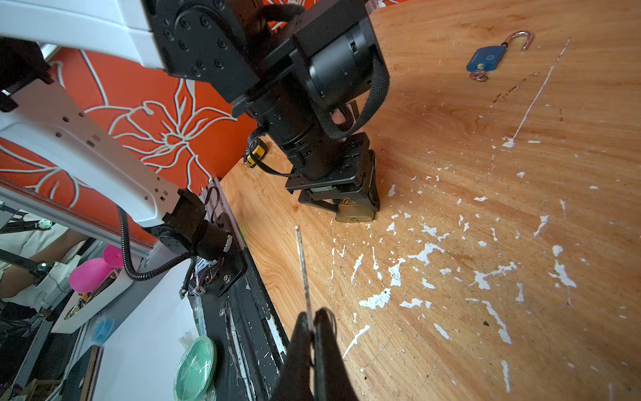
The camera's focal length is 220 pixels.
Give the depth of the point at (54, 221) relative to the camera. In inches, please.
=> 21.5 in
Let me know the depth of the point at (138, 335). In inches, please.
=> 18.8 in
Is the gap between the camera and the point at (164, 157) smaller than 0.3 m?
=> Nope
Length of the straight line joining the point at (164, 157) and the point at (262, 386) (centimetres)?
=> 59.4 cm
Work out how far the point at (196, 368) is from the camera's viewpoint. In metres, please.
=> 0.329 m
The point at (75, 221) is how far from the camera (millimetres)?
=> 564 mm
